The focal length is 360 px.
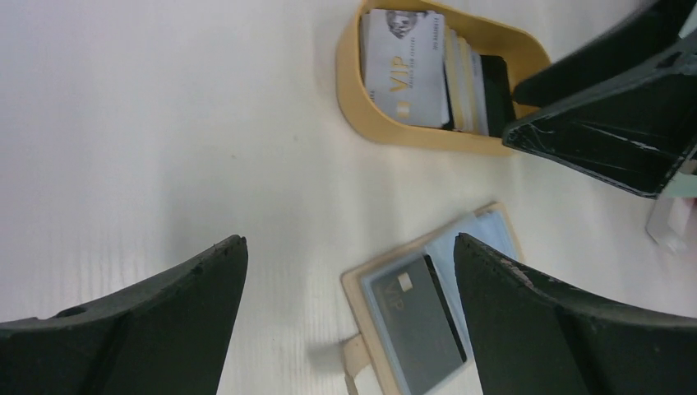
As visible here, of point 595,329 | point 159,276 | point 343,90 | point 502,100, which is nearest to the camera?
point 595,329

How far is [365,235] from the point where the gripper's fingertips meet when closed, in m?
0.10

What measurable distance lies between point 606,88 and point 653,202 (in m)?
0.33

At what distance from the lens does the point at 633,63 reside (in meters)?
0.21

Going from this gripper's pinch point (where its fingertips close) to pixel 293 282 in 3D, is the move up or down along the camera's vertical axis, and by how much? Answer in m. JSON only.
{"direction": "down", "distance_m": 0.035}

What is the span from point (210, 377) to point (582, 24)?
1.659 feet

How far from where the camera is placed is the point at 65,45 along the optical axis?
0.20 meters

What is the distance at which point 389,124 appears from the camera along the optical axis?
231 mm

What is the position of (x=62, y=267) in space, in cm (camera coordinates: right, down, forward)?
(-14.9, 3.5, 18.0)

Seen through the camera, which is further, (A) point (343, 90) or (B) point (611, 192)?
(B) point (611, 192)

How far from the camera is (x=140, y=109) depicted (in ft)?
0.68

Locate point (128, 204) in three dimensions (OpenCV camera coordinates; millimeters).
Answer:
(-126, 3, 197)

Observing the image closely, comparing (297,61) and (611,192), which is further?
(611,192)

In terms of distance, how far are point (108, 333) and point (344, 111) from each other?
213mm

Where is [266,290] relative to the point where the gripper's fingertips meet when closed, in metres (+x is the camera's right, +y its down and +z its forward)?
(-0.052, 0.038, 0.070)

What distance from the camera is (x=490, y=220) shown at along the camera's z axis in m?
0.29

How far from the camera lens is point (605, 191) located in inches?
14.75

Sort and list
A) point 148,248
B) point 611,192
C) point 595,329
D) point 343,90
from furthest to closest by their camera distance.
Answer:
1. point 611,192
2. point 343,90
3. point 148,248
4. point 595,329

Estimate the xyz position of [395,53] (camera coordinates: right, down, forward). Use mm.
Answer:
(29, -102, 249)

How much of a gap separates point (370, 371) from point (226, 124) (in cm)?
18.7

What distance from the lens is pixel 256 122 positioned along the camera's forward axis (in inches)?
9.19

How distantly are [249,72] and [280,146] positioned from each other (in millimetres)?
54

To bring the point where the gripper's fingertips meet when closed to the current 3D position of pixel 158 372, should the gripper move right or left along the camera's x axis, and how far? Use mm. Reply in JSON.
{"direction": "left", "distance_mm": 43}

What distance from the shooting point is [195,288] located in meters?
0.10

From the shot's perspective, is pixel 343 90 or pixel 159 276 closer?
pixel 159 276

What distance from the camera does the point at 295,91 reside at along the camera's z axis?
0.25m

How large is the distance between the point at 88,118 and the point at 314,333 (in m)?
0.18
